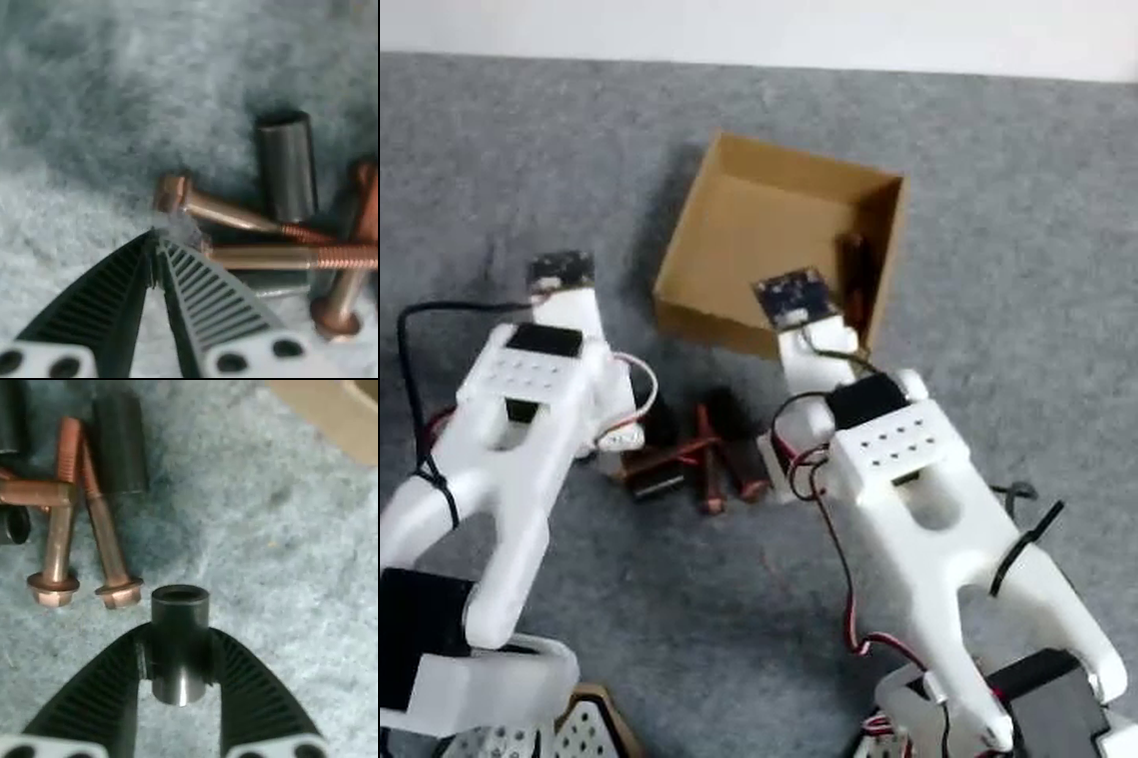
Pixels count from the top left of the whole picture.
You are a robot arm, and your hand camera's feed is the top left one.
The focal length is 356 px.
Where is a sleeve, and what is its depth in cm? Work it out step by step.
Pixel: (285, 164)
Endpoints: (281, 110), (291, 222)
Apparent size = √((291 - 281)² + (222 - 110)²) = 112 px
True size ≈ 3.9 cm
Distance = focal length · true size / apparent size = 356 · 3.9 / 112 = 12.4 cm
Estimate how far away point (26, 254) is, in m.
0.139
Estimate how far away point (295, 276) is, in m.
0.130
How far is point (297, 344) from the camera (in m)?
0.074
